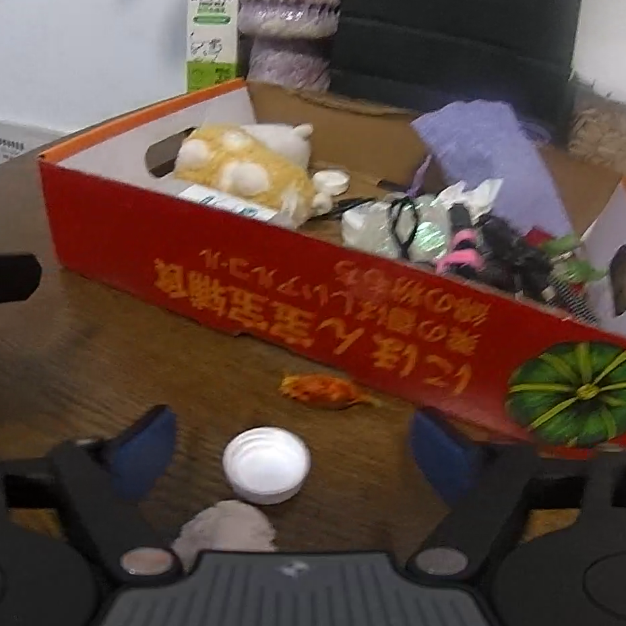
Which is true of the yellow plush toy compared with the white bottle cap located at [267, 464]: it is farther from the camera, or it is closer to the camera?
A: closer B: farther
B: farther
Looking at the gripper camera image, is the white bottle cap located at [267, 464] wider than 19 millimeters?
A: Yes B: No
A: Yes
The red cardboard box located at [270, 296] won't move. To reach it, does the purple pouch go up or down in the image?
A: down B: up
A: down
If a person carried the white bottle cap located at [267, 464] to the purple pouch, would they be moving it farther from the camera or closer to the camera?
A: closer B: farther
B: farther
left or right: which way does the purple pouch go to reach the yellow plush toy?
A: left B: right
A: left
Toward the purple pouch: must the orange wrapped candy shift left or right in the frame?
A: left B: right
B: right
